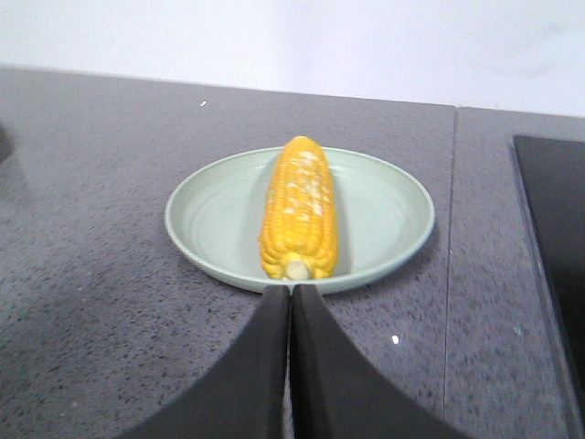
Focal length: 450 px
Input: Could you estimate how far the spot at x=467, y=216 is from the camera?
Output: around 14.8 inches
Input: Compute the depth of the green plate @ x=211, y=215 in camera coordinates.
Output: around 14.3 inches
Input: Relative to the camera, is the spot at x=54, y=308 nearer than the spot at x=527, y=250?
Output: yep
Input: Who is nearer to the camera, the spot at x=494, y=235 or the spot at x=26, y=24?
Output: the spot at x=494, y=235
